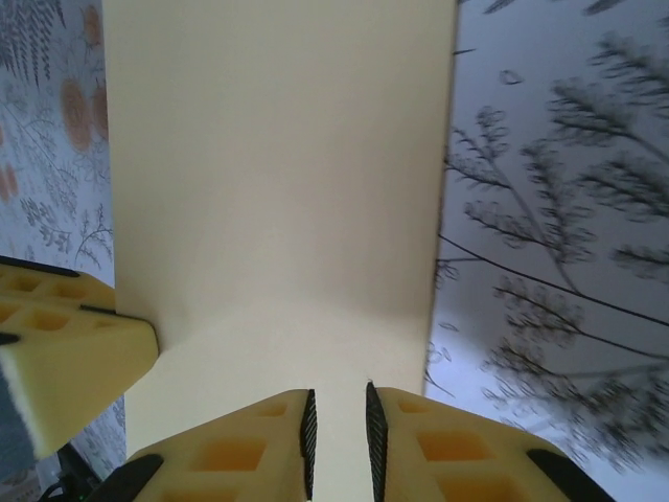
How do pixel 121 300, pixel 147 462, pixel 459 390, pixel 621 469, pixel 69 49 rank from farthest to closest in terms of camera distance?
pixel 69 49 → pixel 121 300 → pixel 459 390 → pixel 621 469 → pixel 147 462

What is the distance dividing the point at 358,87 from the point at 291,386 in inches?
3.50

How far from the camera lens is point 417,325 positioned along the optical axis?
112mm

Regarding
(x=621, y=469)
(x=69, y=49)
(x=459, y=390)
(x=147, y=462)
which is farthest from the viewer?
(x=69, y=49)

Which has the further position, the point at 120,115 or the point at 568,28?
the point at 120,115

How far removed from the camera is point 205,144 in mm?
118

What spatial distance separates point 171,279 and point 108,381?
34 millimetres

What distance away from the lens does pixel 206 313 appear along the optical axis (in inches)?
5.03

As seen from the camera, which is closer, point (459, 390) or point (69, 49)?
point (459, 390)

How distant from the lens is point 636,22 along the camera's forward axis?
0.229 ft

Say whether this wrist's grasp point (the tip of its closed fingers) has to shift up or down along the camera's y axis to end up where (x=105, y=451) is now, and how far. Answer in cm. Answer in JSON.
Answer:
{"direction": "down", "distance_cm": 14.0}

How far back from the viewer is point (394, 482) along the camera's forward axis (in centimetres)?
6.1

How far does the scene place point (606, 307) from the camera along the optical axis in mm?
82

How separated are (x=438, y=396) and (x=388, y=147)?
0.069m

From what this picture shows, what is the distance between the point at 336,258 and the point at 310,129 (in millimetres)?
36

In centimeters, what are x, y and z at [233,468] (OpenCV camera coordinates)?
(-1.8, 3.8, 7.0)

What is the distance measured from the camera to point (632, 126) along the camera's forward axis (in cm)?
7.3

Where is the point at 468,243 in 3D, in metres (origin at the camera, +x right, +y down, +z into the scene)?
(0.032, -0.002, 0.098)

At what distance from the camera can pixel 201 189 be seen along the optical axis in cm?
12.1

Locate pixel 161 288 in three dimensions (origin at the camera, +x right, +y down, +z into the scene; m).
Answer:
(-0.057, 0.012, 0.131)

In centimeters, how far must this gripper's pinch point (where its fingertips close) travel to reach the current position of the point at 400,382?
3.0

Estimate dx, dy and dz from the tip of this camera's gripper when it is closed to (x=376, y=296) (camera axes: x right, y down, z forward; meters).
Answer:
(0.010, -0.023, 0.021)

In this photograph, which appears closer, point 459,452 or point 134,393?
point 459,452

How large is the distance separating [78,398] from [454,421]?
0.330ft

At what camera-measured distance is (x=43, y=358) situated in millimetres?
102

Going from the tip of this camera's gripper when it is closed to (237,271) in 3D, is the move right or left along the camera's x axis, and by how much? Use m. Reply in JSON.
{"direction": "left", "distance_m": 0.031}
